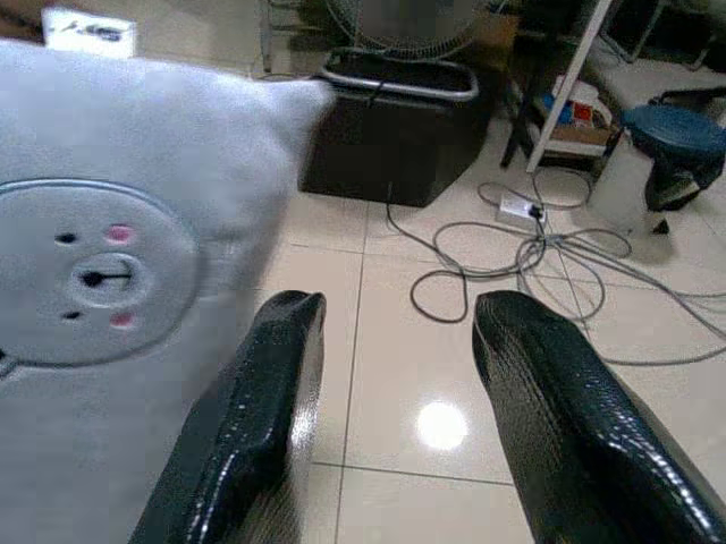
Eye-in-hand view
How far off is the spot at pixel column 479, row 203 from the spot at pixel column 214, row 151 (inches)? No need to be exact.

Somewhere around 47 inches.

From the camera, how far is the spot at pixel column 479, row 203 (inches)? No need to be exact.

52 inches from the camera.

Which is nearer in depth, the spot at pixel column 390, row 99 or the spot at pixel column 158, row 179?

Closer: the spot at pixel column 158, row 179

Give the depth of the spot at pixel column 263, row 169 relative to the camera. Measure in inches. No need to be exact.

Estimated at 8 inches.

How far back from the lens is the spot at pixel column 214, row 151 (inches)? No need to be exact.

8 inches.

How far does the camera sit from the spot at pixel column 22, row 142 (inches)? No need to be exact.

Roughly 7 inches.

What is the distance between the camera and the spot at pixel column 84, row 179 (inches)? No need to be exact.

That's 7 inches.

